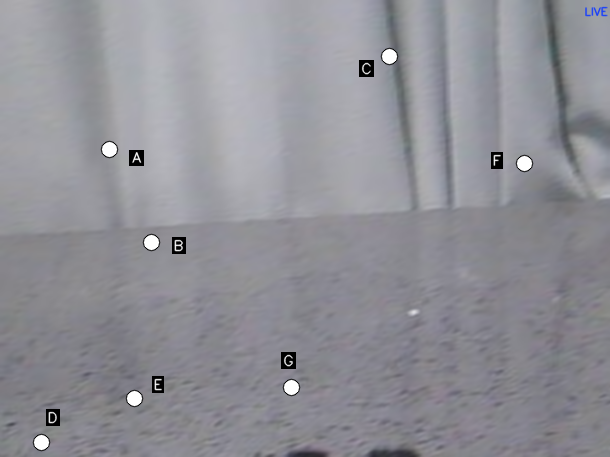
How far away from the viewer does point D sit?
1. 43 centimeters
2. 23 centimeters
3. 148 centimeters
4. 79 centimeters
1
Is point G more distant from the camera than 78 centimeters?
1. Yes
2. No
2
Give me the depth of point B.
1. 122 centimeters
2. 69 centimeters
2
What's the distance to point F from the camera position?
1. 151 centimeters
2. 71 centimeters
2
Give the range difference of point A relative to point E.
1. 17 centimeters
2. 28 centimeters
2
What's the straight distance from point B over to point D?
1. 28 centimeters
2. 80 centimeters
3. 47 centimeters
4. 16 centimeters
1
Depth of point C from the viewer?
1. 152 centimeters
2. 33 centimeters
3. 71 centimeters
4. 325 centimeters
3
